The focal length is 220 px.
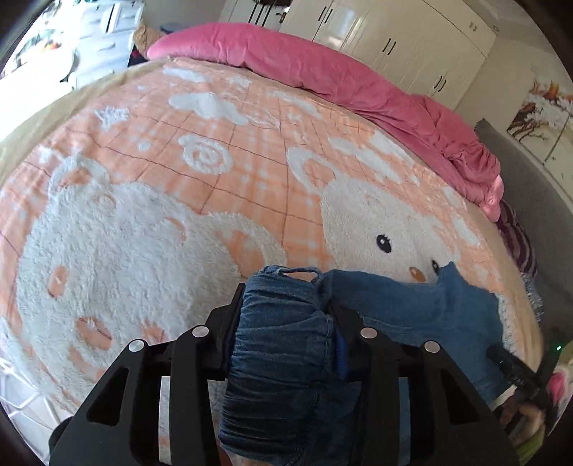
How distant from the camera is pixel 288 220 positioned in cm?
21.1

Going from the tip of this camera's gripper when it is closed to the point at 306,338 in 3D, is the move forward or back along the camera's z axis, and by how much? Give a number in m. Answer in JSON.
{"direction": "back", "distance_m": 0.042}

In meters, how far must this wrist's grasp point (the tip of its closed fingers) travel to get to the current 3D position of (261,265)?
0.04

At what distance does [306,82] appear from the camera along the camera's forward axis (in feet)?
1.99

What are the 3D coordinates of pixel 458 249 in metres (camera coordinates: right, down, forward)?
(0.358, 0.026, 0.348)

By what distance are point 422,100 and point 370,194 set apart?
3.138 ft

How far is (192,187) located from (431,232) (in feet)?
1.24

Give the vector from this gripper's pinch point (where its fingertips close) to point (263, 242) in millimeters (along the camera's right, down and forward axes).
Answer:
(-17, -30, 52)

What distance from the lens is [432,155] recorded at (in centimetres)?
66.7

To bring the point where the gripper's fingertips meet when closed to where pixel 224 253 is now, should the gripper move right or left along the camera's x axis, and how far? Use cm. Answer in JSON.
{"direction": "left", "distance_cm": 4.5}

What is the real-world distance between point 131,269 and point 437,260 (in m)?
0.39

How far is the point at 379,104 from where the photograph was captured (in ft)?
2.12

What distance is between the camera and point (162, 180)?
0.18m

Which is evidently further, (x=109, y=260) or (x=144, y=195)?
(x=144, y=195)

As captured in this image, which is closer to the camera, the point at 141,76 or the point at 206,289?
the point at 206,289

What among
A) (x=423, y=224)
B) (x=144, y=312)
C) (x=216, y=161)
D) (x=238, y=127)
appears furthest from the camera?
(x=423, y=224)

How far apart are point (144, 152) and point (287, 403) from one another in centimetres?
25.2

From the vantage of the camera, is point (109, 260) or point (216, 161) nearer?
point (109, 260)

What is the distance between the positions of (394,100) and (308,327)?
0.89 metres

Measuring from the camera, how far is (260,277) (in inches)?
4.43

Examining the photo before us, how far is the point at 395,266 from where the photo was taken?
236 mm

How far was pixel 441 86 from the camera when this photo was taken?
1713mm

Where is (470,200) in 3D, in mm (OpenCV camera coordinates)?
(863, -168, 741)

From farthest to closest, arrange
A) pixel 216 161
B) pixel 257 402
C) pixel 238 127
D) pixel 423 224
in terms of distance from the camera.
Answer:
pixel 423 224, pixel 238 127, pixel 216 161, pixel 257 402

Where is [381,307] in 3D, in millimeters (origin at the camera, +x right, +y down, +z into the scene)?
(78, 57, 157)

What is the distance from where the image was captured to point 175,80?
13.11 inches

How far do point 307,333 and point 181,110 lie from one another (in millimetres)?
331
